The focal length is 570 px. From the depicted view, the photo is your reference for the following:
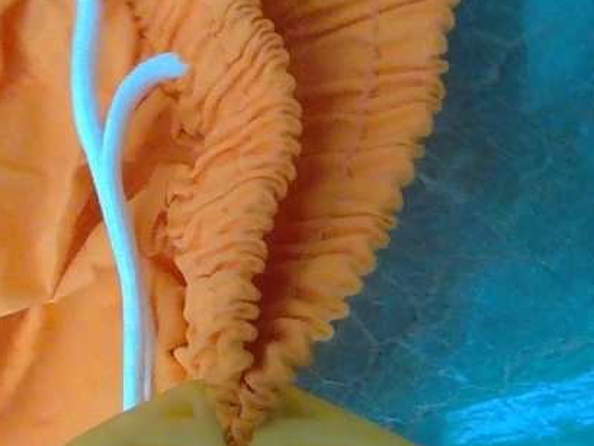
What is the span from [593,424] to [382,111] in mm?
85

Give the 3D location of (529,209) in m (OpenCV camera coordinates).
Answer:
(0.048, -0.003, 0.123)

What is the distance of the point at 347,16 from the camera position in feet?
0.352

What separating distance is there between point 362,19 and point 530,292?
0.069 metres

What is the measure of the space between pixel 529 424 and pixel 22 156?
0.142m

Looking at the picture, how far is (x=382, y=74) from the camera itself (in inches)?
4.18

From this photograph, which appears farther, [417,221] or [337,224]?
[417,221]

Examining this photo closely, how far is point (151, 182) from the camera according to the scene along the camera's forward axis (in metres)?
0.130

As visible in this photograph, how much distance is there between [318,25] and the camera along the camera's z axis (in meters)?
0.110

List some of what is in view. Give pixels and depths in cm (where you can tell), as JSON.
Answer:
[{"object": "drawstring", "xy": [116, 249]}, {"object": "gathered elastic waistband", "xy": [262, 220], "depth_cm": 9.8}]

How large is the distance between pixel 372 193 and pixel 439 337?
0.055 meters

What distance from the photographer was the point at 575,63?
111mm

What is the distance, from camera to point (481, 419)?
14.4 cm

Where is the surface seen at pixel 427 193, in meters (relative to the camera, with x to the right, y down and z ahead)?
(0.030, -0.007, 0.133)

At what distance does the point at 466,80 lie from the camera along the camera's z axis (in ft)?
0.397

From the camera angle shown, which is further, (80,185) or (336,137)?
(80,185)

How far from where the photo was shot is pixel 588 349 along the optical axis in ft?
0.416
